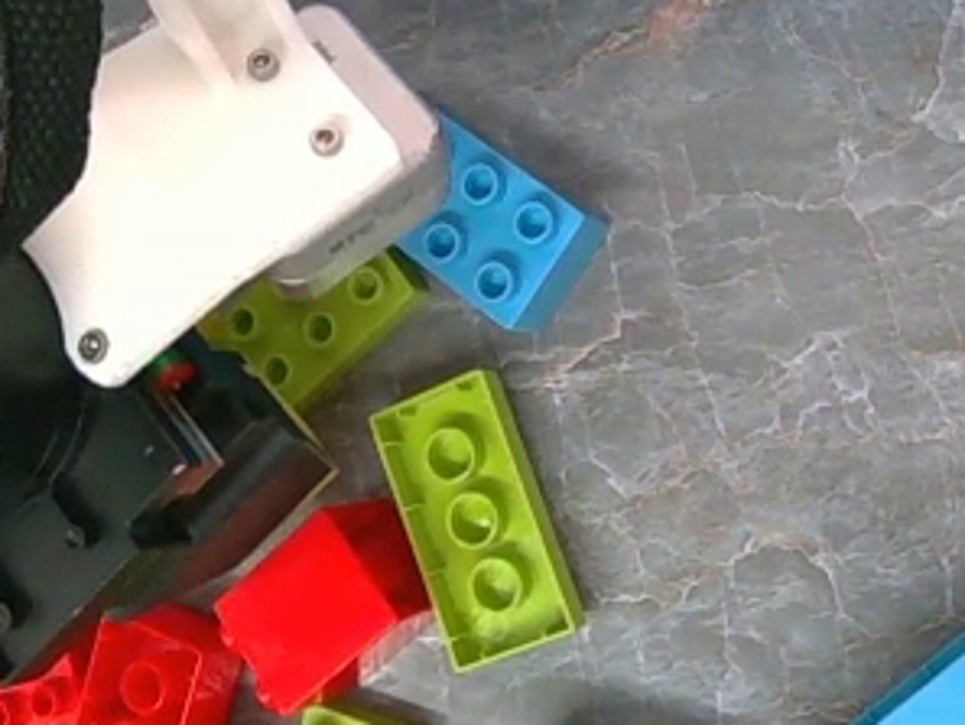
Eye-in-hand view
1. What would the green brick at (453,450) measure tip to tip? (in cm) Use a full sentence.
Along its longest axis, the green brick at (453,450) measures 6.3 cm.
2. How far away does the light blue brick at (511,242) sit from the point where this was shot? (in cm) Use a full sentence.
The light blue brick at (511,242) has a depth from the camera of 28.9 cm.
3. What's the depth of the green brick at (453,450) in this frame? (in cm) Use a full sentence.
Along the camera's viewing axis, the green brick at (453,450) is 30.3 cm out.
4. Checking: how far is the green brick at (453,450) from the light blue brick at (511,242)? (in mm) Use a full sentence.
The straight-line distance between the green brick at (453,450) and the light blue brick at (511,242) is 52 mm.
